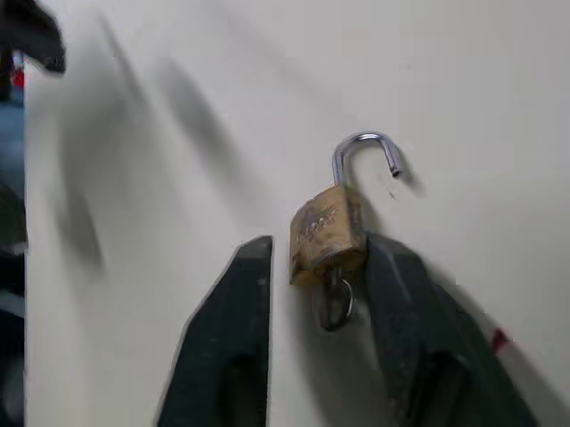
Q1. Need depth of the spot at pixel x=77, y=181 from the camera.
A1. about 19.7 centimeters

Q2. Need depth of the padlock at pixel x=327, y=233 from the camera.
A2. about 9.3 centimeters

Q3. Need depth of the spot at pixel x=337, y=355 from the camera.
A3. about 9.6 centimeters

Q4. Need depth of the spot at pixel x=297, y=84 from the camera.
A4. about 14.3 centimeters

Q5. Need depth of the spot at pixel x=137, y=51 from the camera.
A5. about 22.3 centimeters

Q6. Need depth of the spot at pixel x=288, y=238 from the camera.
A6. about 11.9 centimeters

